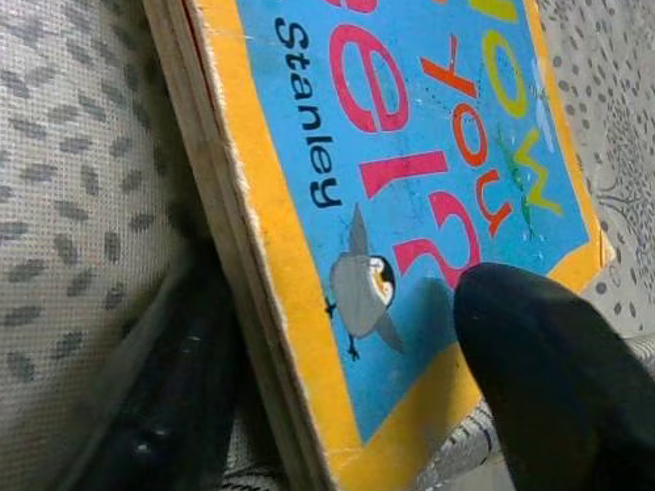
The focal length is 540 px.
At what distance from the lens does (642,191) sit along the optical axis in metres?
0.250

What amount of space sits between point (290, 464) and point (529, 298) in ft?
0.145

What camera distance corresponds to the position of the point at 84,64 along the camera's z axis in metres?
0.084

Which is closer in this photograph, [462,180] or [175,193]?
[175,193]

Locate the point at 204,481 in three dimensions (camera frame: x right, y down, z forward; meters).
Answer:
(-0.017, 0.032, 0.072)

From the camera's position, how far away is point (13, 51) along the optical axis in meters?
0.079

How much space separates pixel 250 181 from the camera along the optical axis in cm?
7.9

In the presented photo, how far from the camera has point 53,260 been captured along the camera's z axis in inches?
3.02

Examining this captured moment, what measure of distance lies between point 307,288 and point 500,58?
114mm

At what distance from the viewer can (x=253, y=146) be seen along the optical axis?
0.265ft

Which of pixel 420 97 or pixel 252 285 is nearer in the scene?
pixel 252 285

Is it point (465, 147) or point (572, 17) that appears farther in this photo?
point (572, 17)

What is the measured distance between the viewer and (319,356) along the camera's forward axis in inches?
3.19

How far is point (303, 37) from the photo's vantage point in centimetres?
9.5

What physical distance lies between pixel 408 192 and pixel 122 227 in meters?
0.057

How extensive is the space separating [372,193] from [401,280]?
0.057 ft

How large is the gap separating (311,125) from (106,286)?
0.042 metres

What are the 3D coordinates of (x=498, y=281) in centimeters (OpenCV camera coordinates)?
(2.9, 0.6, 9.0)

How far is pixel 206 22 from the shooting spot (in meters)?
0.079

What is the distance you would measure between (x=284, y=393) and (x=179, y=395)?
0.020 meters

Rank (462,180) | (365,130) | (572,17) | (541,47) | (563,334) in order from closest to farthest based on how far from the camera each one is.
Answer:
1. (563,334)
2. (365,130)
3. (462,180)
4. (541,47)
5. (572,17)

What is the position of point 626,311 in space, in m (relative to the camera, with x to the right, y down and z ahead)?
(0.121, 0.027, 0.216)

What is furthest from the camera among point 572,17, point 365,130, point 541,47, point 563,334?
point 572,17
